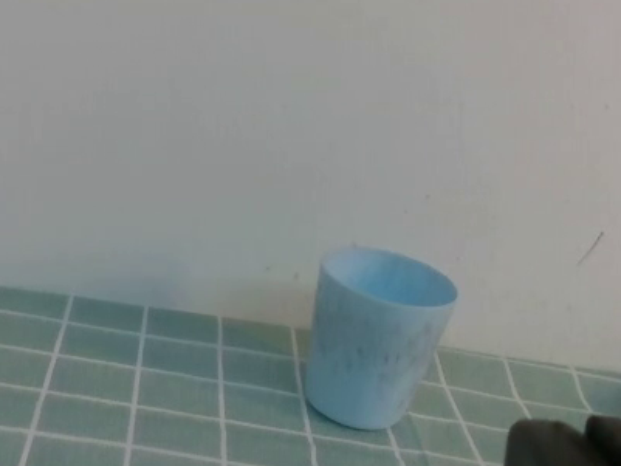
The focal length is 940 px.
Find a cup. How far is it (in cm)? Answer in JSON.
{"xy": [383, 336], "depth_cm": 50.0}
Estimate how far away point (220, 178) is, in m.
0.59
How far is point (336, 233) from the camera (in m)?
0.61
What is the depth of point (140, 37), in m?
0.55
